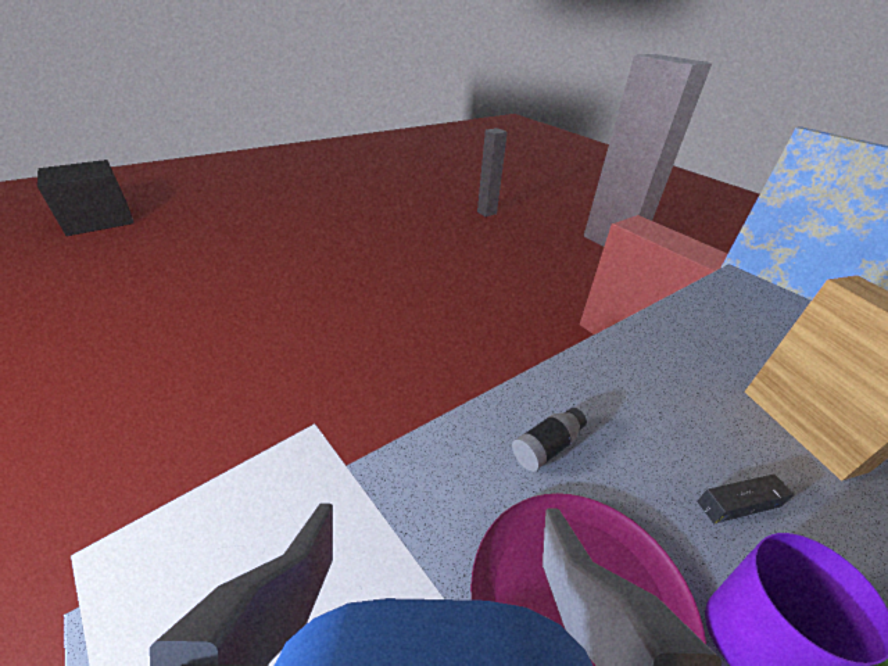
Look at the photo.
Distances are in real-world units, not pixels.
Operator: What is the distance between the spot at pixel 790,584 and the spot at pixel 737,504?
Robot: 4 inches
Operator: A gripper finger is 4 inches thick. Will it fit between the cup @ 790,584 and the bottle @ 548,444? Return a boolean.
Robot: True
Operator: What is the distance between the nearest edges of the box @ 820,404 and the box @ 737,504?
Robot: 4 inches
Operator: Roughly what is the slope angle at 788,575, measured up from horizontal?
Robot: 86 deg
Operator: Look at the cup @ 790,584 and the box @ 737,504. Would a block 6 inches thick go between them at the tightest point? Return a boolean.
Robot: False
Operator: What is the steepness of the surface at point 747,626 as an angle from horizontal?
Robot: 86 deg
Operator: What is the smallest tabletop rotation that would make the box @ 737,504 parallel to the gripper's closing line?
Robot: 14 deg
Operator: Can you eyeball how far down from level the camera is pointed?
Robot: 40 deg
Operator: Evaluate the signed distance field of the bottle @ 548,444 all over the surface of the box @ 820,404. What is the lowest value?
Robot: 11 inches
